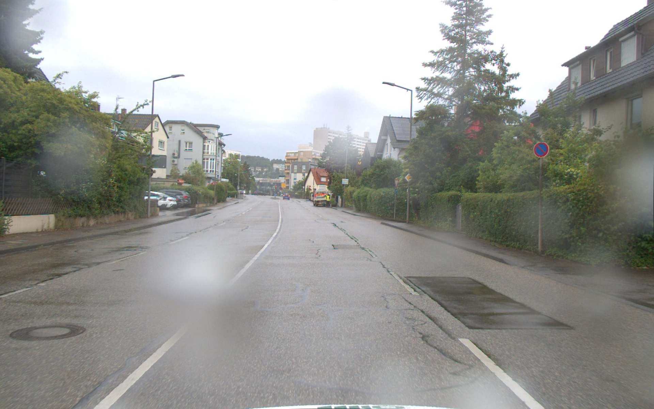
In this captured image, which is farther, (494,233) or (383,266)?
(494,233)

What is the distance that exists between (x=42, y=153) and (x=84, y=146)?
5.16 ft

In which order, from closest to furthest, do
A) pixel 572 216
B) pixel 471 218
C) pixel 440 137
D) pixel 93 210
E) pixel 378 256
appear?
1. pixel 572 216
2. pixel 378 256
3. pixel 471 218
4. pixel 93 210
5. pixel 440 137

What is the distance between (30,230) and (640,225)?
63.0 ft

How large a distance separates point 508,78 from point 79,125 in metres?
25.4

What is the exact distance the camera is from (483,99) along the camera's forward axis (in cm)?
3198

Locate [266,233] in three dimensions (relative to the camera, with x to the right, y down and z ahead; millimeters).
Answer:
(-2897, 1345, 24190)

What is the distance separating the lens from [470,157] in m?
28.8

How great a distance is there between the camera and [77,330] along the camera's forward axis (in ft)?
21.4

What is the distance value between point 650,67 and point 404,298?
15.1m

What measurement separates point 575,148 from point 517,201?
2546mm

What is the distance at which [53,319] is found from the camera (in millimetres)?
7136

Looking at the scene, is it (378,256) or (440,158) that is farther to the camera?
(440,158)

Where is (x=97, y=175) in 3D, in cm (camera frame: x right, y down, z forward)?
(-1065, -113, 2492)

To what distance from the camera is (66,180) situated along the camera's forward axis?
22699 millimetres

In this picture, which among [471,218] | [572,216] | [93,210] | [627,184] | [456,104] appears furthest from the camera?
[456,104]

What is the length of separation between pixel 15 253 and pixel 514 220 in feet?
47.8

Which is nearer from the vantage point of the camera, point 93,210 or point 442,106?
point 93,210

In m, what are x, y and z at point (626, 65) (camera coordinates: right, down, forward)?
(11.59, -5.10, 21.64)

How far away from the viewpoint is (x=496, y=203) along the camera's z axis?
1898 cm

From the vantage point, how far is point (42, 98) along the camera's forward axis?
20608 millimetres

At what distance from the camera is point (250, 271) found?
1182 centimetres

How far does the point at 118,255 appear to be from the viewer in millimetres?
14701
